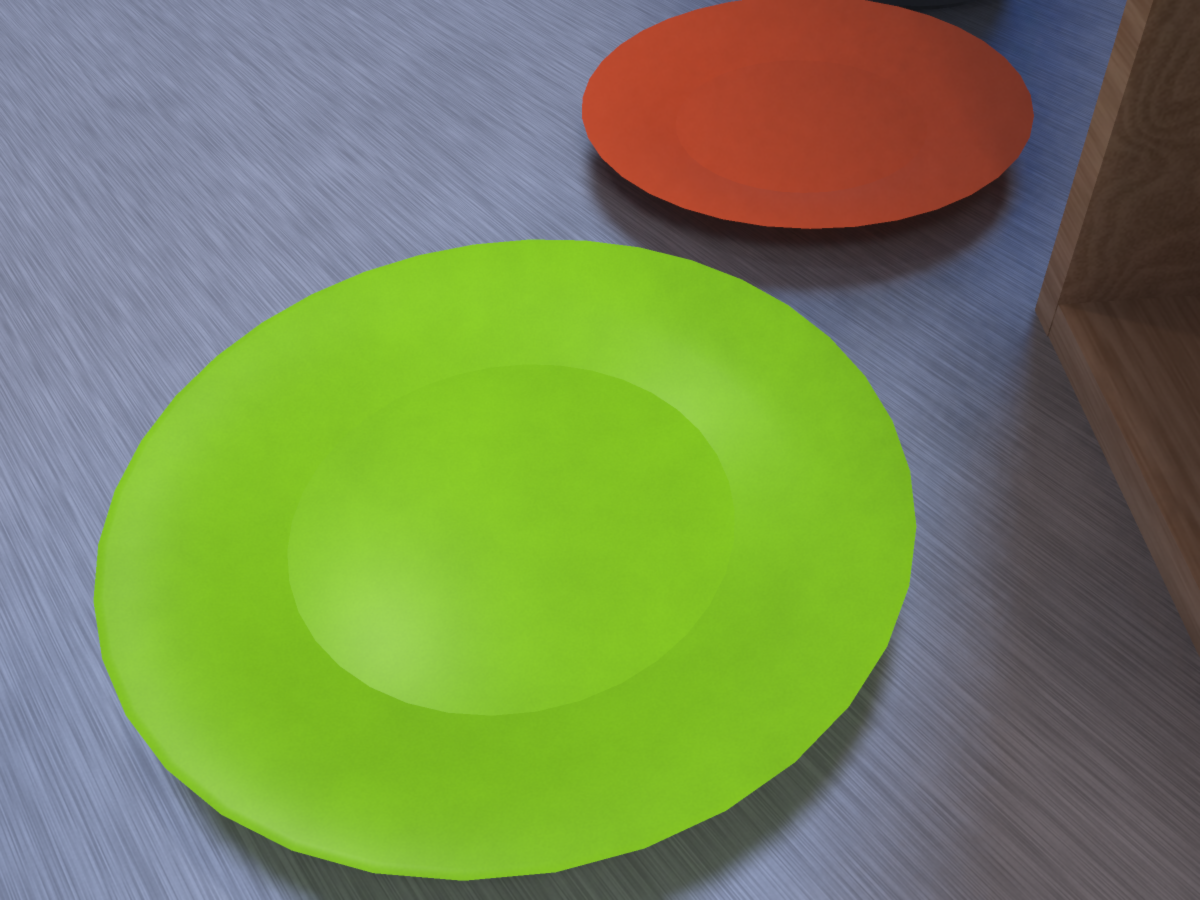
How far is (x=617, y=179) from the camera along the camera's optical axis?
0.505 meters

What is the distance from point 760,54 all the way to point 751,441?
27.3 cm

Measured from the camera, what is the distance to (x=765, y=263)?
17.98 inches

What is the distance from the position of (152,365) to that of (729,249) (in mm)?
238

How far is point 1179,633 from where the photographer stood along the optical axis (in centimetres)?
32.6

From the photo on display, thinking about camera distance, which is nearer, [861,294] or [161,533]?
[161,533]

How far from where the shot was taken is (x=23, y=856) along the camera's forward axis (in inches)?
11.82

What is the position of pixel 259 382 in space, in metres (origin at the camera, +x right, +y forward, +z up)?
(-0.124, 0.401, 0.025)

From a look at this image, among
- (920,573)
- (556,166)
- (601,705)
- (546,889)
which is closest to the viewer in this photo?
(546,889)

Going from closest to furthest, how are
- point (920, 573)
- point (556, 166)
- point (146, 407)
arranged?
1. point (920, 573)
2. point (146, 407)
3. point (556, 166)

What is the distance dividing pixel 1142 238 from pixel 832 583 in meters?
0.175

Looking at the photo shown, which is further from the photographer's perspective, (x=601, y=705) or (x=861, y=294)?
(x=861, y=294)

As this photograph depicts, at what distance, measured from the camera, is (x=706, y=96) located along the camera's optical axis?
1.778 ft

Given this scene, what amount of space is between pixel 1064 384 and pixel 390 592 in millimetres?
249

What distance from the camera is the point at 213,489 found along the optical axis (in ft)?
1.217

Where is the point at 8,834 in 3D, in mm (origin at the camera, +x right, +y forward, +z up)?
(-163, 305, -106)

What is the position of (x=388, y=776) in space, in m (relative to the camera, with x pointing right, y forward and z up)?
(-0.057, 0.296, -0.088)

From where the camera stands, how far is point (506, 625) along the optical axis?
1.107ft

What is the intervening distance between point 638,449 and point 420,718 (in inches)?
4.79

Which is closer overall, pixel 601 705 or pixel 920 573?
pixel 601 705

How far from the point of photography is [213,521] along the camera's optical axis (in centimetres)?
36.3

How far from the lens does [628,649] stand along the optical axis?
0.329 metres

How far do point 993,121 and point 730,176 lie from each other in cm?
12.1
